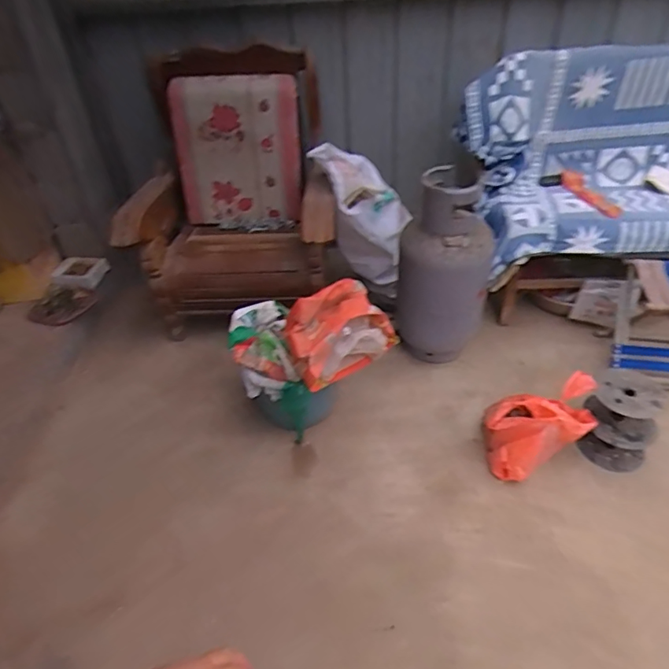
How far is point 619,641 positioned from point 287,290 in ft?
4.47

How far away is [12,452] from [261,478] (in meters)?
0.76

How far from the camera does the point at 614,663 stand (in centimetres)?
115.0

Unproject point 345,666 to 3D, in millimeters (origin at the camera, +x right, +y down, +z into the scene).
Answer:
(27, 775, 1171)

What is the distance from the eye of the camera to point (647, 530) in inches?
54.72

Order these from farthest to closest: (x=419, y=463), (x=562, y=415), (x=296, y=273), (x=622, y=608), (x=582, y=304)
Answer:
(x=582, y=304) > (x=296, y=273) > (x=419, y=463) > (x=562, y=415) > (x=622, y=608)

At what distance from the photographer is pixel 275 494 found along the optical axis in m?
1.52

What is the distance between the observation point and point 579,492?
4.882ft

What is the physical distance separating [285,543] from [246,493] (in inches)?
7.78

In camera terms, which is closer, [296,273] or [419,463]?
[419,463]

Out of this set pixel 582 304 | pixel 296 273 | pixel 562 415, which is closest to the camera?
pixel 562 415

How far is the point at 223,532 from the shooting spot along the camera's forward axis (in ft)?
4.74

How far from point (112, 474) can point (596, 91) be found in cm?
215.5

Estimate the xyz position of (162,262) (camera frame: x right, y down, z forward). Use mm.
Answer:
(-614, -257, 1790)

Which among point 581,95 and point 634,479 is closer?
point 634,479

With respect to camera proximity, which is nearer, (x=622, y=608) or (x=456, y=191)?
(x=622, y=608)

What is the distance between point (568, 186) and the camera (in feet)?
6.24

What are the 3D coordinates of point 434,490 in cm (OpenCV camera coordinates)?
(30.2, 47.0, 150.7)

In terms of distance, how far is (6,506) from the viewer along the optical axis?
1.45 metres

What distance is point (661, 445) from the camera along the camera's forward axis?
1.59 m

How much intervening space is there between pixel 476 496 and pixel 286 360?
696mm

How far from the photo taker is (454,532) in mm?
1405

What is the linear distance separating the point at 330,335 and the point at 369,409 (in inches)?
18.99
